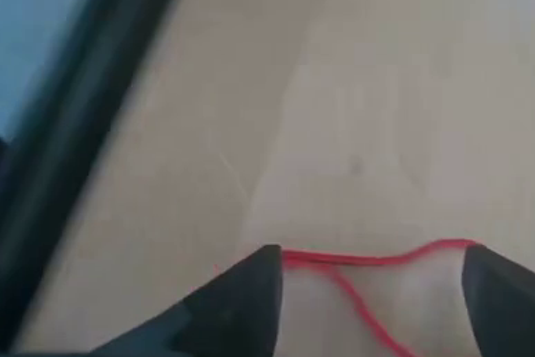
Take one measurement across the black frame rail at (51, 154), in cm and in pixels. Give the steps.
True span ~ 2.6 cm
Edge pixels: (14, 137), (90, 172)
Span in the image = sqrt((90 - 14)**2 + (172 - 137)**2) = 84 px
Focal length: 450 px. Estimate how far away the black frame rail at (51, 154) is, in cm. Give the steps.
Depth = focal length * true span / span in the image = 450 * 2.6 / 84 = 13.9 cm
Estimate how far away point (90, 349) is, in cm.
11.8
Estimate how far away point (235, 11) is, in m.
0.152
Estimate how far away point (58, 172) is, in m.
0.132
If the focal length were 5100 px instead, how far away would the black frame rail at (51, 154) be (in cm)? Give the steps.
Depth = focal length * true span / span in the image = 5100 * 2.6 / 84 = 157.9 cm
